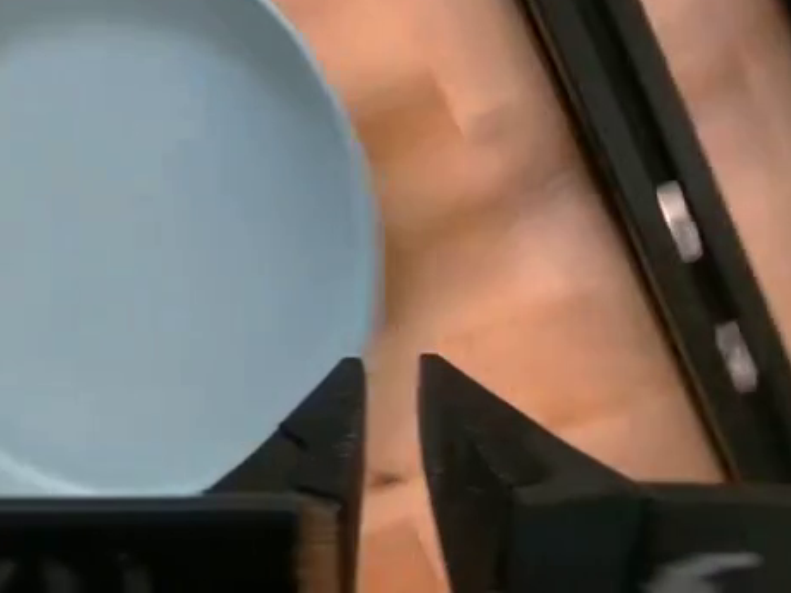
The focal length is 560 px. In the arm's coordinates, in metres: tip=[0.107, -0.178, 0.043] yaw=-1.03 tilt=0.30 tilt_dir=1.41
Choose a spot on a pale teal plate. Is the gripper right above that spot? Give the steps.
Pale teal plate: pixel (91, 229)
Spot straight below the gripper: (424, 308)
Offset right in the image ≈ -0.115 m
Offset up in the image ≈ 0.025 m
Image right, in the arm's axes = (cos(yaw), sin(yaw)) = (cos(-1.03), sin(-1.03)) = (0.515, -0.857)
Image up, in the arm's axes = (-sin(yaw), cos(yaw)) = (0.857, 0.515)
Move = offset right · image right + offset up · image up = -0.115 · (0.515, -0.857) + 0.025 · (0.857, 0.515) = (-0.038, 0.111) m
Target = tip + move = (0.107, -0.178) + (-0.038, 0.111) = (0.069, -0.067) m
Distance to move = √((-0.038)² + 0.111²) = 0.117 m
Lined up (within 0.02 m)? 0.117 ≥ 0.02, so no
